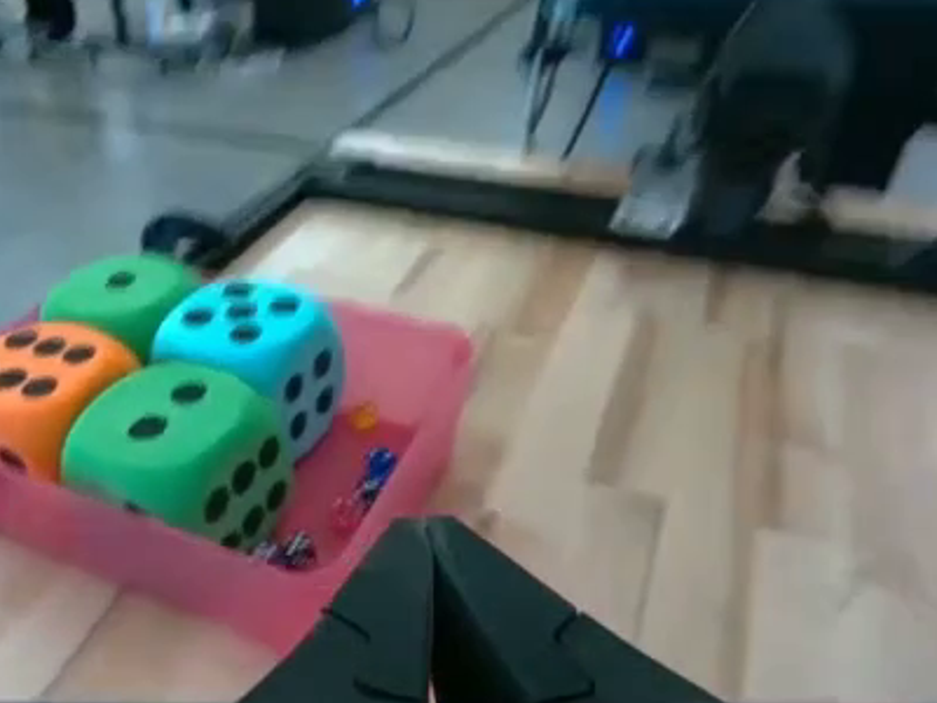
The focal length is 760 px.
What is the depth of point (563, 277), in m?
0.58
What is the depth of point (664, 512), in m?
0.39
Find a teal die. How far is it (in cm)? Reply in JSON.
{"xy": [261, 345], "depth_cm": 37.7}
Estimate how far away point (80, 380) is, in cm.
36.0
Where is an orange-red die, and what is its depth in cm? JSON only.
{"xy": [36, 390], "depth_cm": 35.4}
